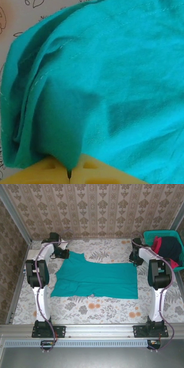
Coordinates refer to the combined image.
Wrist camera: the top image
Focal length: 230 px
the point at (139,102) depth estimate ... 151mm
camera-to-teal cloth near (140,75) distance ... 152mm
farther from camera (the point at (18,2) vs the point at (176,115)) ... the point at (176,115)
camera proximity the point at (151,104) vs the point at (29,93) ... the point at (29,93)
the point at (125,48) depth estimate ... 147mm
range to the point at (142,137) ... 152mm
